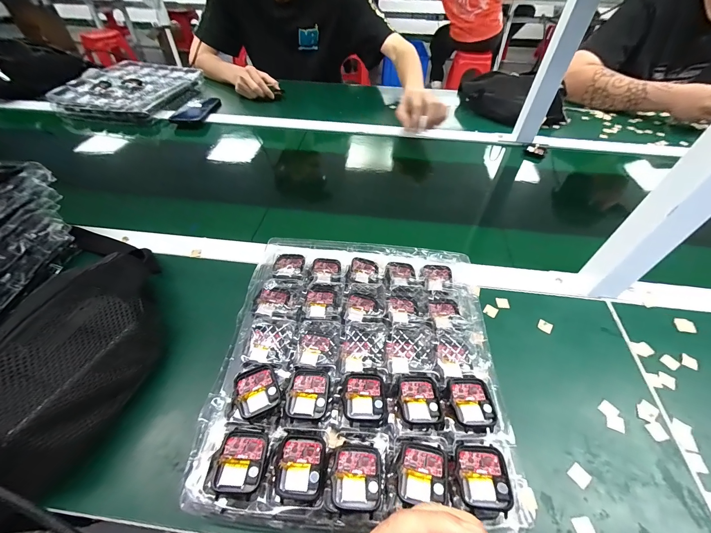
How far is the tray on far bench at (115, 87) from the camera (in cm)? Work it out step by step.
Edge pixels: (46, 97), (203, 80)
Real size ≈ 43.9 cm
Size in pixels = √((203 - 46)² + (97 - 80)²) = 158 px
Focal length ≈ 300 px
Distance = focal length × real size / size in pixels = 300 × 43.9 / 158 = 83.4 cm
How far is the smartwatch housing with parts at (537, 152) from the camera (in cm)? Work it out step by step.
Edge pixels: (525, 148), (546, 154)
Real size ≈ 4.9 cm
Size in pixels = √((546 - 525)² + (154 - 148)²) = 22 px
Distance = focal length × real size / size in pixels = 300 × 4.9 / 22 = 66.8 cm
